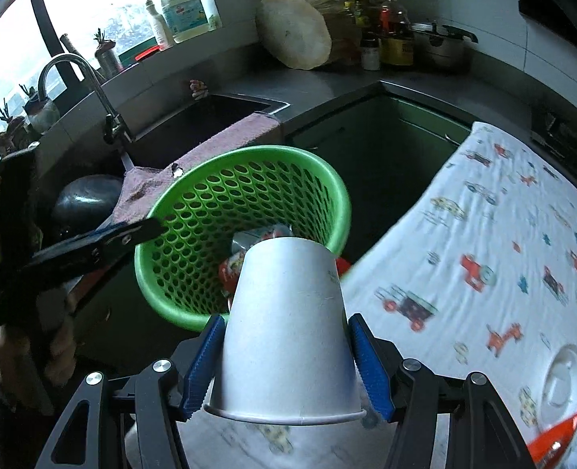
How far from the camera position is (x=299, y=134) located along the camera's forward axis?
50.2cm

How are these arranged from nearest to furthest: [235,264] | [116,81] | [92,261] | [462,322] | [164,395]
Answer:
1. [164,395]
2. [92,261]
3. [462,322]
4. [235,264]
5. [116,81]

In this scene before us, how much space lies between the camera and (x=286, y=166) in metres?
0.35

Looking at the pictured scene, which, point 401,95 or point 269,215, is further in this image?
point 401,95

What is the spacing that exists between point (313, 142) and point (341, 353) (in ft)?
1.71

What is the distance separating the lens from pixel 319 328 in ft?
0.30

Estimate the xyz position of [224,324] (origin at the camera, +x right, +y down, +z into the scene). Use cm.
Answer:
(-3.0, 4.2, 10.8)

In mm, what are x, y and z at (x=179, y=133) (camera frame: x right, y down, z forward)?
(-344, -329, 683)

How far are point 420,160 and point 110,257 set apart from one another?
752mm

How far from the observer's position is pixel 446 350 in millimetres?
155

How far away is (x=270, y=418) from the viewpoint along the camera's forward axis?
0.217 ft

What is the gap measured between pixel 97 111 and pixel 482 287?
0.97 m

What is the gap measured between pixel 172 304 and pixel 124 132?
0.65 meters

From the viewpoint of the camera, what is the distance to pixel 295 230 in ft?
1.45

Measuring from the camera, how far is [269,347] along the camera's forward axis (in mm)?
86

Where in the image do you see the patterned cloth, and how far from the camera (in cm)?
(485,232), 21.1 cm

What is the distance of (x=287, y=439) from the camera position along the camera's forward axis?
13.7cm

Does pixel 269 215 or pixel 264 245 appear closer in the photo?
pixel 264 245
